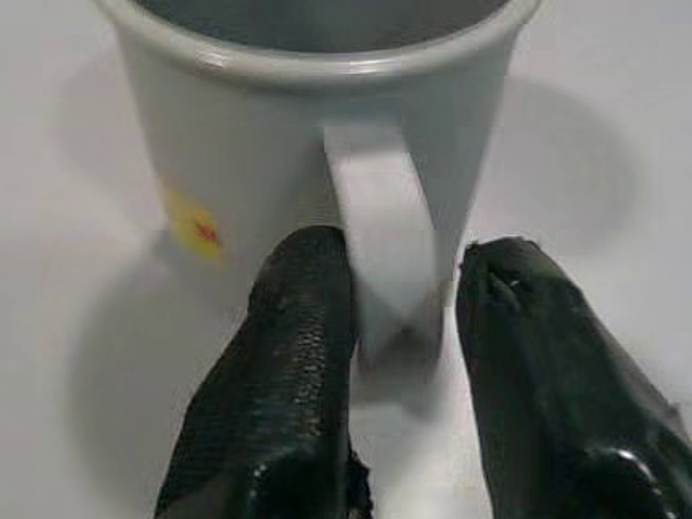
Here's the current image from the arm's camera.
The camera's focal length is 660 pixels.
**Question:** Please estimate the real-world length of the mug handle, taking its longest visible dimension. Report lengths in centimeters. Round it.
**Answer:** 4 centimeters.

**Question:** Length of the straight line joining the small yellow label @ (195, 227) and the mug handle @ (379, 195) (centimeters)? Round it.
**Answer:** 7 centimeters.

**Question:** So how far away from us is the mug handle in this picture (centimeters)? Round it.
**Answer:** 9 centimeters.

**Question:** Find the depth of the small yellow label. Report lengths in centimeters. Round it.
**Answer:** 14 centimeters.

